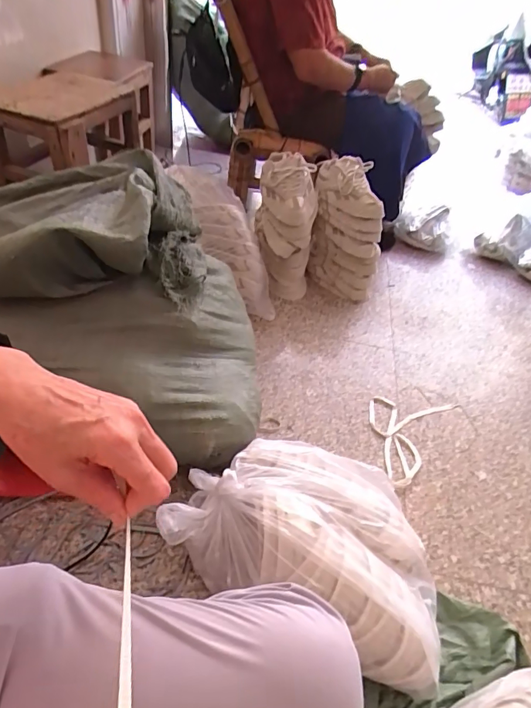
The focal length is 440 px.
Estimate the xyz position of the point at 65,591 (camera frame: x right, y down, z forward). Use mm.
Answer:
(-148, 176, 327)

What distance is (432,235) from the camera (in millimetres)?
1726

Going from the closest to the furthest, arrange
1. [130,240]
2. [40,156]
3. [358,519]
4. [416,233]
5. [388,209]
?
[130,240] → [358,519] → [40,156] → [388,209] → [416,233]

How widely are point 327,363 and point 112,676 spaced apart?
38.02 inches

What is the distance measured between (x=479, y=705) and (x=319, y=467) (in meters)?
0.378

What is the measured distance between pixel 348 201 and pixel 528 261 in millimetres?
811

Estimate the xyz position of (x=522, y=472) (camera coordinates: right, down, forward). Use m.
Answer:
(0.587, 0.271, 1.010)

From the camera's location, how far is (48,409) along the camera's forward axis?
0.970ft

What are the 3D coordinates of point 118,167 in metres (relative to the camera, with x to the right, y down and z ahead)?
(-0.278, -0.353, 0.835)

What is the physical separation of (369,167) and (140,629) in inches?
50.77

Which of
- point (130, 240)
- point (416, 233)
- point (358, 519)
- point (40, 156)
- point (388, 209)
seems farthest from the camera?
point (416, 233)

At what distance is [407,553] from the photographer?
72.7 centimetres

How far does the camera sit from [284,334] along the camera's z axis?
1249 mm

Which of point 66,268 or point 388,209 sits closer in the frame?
point 66,268

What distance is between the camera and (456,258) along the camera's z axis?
5.711 feet

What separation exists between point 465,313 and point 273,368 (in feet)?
2.392

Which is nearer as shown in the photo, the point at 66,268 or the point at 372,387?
the point at 66,268

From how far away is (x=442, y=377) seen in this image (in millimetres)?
1213

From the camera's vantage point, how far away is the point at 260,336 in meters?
1.230

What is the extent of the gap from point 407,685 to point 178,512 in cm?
39.9

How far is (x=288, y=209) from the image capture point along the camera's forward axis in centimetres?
119.8

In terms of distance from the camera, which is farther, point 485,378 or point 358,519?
point 485,378

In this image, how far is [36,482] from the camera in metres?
0.776
